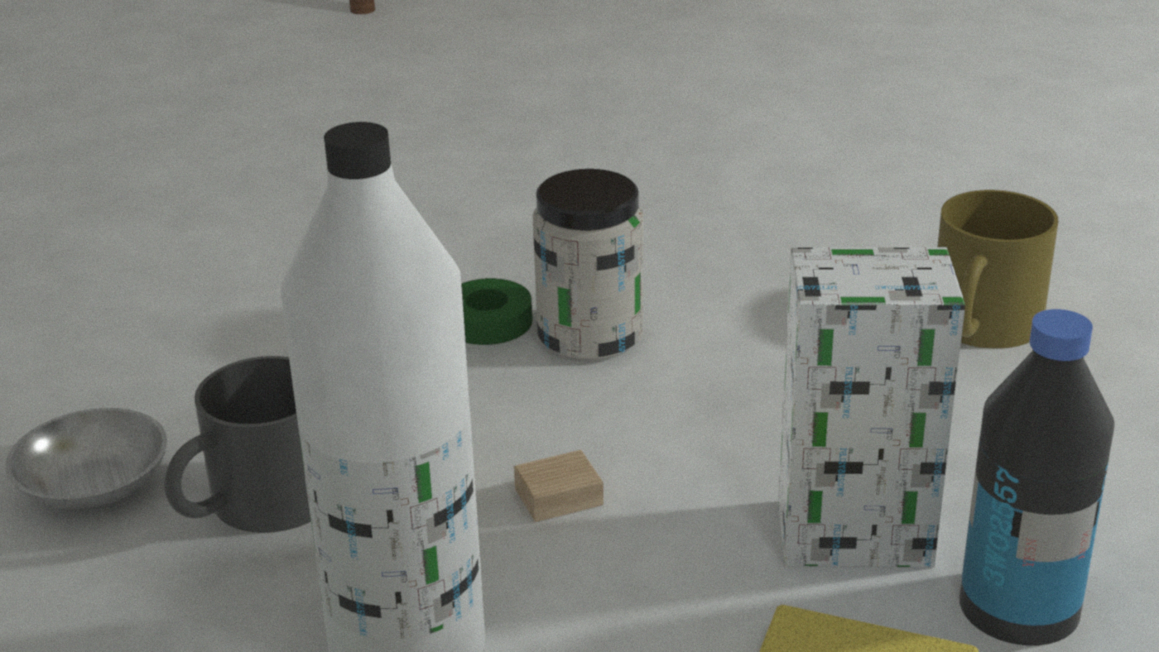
camera proximity the point at (199, 32) vs the block @ (558, 486):
The block @ (558, 486).
camera-to-box @ (868, 405) distance:
90.1 centimetres.
Distance (the mug @ (246, 454), the point at (795, 56)):
87.9 centimetres.
z offset the point at (617, 477) from the point at (988, 527):
16.5 centimetres.
distance the box @ (868, 405) to the point at (199, 32):
109.0 centimetres.
